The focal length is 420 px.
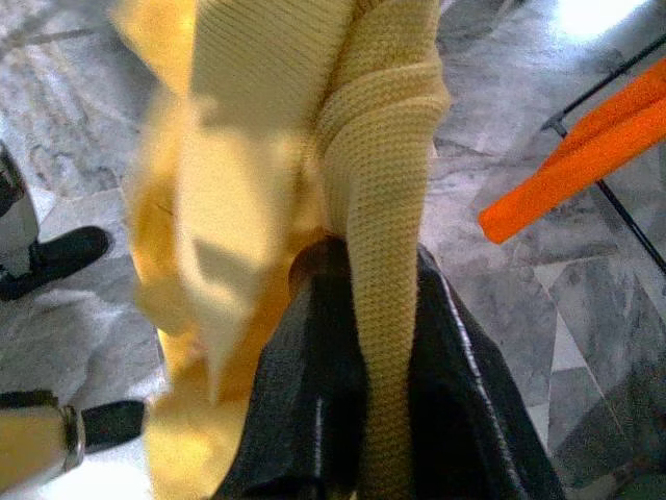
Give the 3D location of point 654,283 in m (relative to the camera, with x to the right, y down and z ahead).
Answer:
(0.781, 0.084, 1.016)

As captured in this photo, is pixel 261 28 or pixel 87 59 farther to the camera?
pixel 87 59

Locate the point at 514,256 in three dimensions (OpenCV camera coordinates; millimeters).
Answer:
(413, 18, 952)

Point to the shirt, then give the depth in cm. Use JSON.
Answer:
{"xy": [380, 156], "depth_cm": 6.1}

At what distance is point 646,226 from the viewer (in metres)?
1.065

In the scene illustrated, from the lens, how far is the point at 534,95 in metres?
1.126

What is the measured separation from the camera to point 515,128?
1073mm

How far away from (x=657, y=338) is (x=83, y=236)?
1.227 metres

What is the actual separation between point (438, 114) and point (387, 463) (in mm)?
52

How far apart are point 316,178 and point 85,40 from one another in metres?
1.030

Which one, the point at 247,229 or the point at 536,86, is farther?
the point at 536,86

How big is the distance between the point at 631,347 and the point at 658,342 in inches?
3.08

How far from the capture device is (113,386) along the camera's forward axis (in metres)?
0.682

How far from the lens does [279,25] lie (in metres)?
0.070

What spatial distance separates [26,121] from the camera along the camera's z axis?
31.09 inches

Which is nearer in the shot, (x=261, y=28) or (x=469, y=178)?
(x=261, y=28)

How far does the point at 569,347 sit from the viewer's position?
911mm

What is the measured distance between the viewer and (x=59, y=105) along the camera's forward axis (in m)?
0.813
